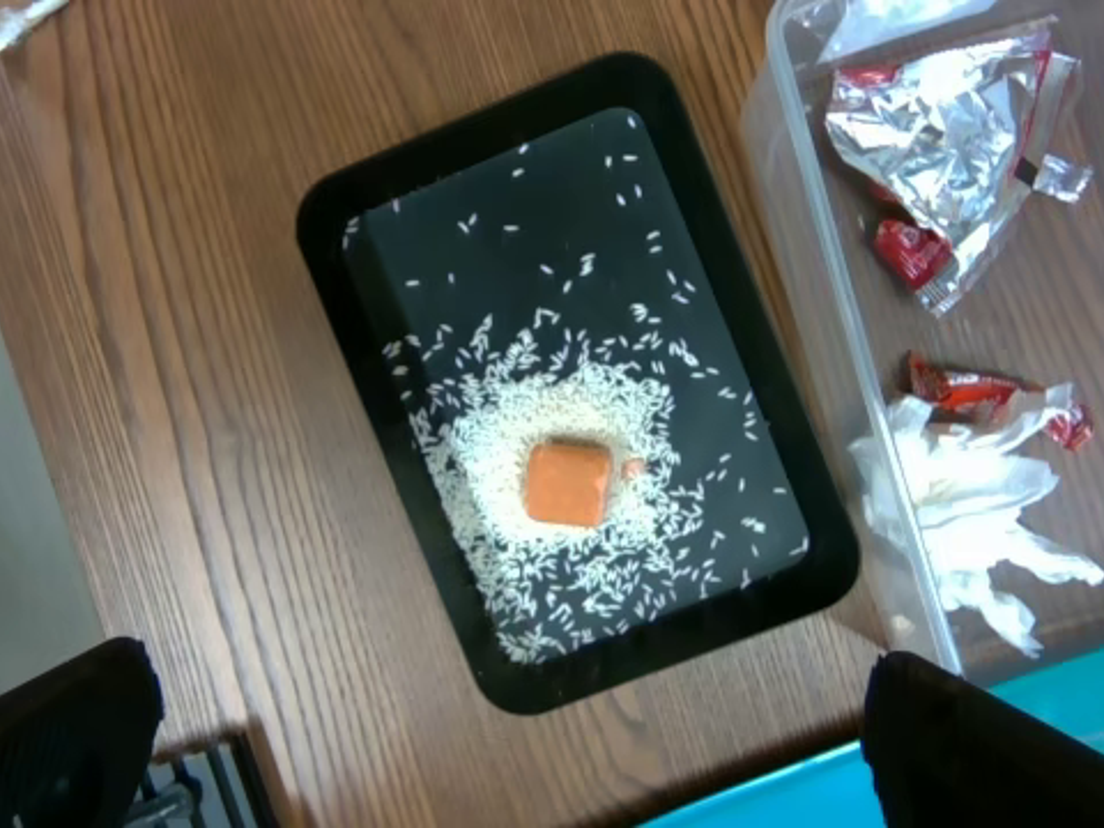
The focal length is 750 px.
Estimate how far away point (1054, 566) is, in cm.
33.1
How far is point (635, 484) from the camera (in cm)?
37.7
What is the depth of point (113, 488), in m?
0.402
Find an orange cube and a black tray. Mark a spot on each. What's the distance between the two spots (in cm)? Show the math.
Orange cube: at (569, 470), depth ~ 35.6 cm
Black tray: at (619, 81), depth ~ 36.6 cm
Offset across the image ~ 19.2 cm
Depth offset = 36.6 - 35.6 = 1.0 cm
Total distance = sqrt(offset across the image**2 + depth offset**2) = sqrt(19.2**2 + 1.0**2) = 19.2 cm
